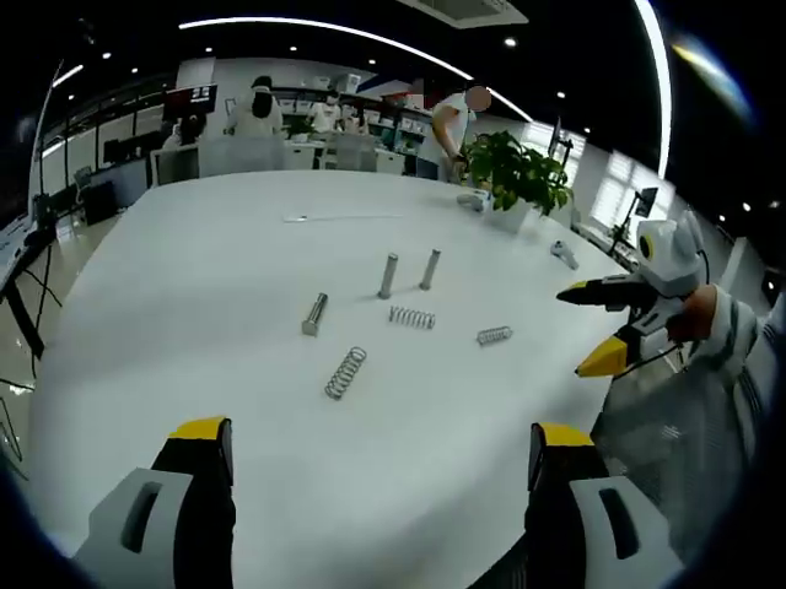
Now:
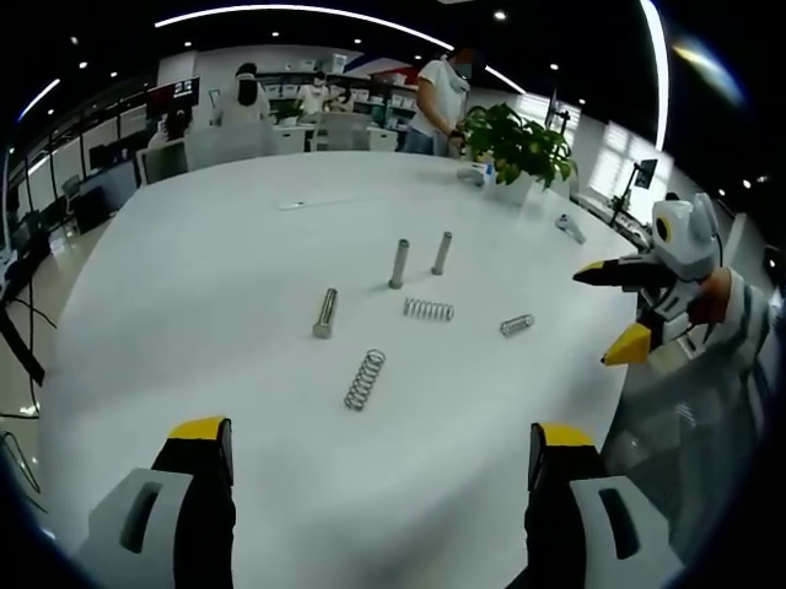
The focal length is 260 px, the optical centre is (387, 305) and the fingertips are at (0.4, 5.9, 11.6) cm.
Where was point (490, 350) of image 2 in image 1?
[469, 359]
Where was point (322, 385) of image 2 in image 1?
[305, 376]
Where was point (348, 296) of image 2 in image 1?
[337, 303]
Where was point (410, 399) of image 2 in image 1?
[387, 395]
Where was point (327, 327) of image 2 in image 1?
[314, 325]
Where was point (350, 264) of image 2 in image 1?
[343, 275]
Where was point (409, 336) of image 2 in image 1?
[393, 341]
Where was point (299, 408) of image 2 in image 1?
[281, 394]
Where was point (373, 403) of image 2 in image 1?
[352, 394]
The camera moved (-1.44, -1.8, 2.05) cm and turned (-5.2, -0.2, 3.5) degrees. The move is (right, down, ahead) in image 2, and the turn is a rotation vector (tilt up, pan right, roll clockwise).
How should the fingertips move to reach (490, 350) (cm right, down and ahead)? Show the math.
Match in image 1: (469, 359)
Lens distortion: too large to triangulate
Estimated depth ≈ 24.9 cm
Right of the camera ≈ 10.6 cm
Down from the camera ≈ 4.6 cm
From the fingertips = (right, down, depth) − fingertips = (10.6, 4.6, 24.9) − (0.4, 5.9, 11.6) = (10.2, -1.3, 13.3) cm
Between the fingers? no
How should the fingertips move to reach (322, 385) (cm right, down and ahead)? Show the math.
Match in image 1: (305, 376)
Lens distortion: small
With the camera's turn undone = (305, 376) rotated by (5.2, 0.2, -3.5) degrees = (311, 356)
Shift in y = 356 − 385 = -29 px
Pixels from centre = 356 − 305 = 51 px
Depth = (focal length × move down − pixels from centre × move ahead) / shift = (260 × (-1.8) − 51 × 2.05) / (-29) = (-468 − 104.55) / (-29) = -572.55 / (-29) = 19.7 cm
Right of the camera ≈ -5.2 cm
Down from the camera ≈ 6.5 cm
From the fingertips = (right, down, depth) − fingertips = (-5.2, 6.5, 19.7) − (0.4, 5.9, 11.6) = (-5.6, 0.6, 8.1) cm
Between the fingers? no
